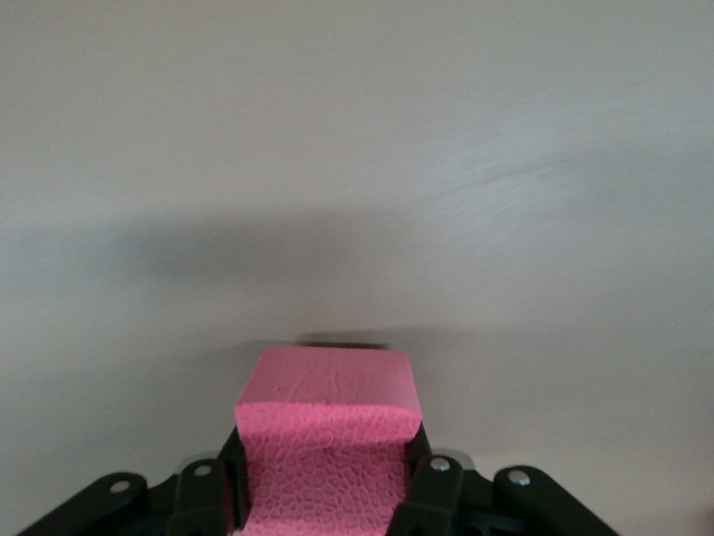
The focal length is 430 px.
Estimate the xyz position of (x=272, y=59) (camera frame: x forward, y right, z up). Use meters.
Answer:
(0.187, -0.038, 0.092)

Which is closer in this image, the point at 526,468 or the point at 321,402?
the point at 526,468

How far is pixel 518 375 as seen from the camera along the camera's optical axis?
0.204 meters

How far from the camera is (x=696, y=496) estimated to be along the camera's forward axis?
21.2cm

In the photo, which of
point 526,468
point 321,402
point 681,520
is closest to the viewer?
point 526,468

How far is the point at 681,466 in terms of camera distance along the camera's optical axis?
0.210m

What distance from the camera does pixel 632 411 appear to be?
207 mm

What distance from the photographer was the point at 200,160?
0.191 metres

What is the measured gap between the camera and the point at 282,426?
130mm

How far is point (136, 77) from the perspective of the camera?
188 millimetres

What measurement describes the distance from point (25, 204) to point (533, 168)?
23.0 centimetres

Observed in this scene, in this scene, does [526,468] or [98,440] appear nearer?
[526,468]

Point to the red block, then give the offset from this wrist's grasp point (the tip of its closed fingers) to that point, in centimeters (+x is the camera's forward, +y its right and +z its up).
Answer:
(326,446), offset (-3.2, 0.1, 0.6)

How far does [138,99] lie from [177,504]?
0.547 ft

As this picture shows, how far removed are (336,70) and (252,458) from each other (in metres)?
0.157

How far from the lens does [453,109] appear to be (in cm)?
19.0

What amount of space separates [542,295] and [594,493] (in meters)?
0.104

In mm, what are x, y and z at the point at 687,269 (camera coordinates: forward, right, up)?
(199, 153, 0)
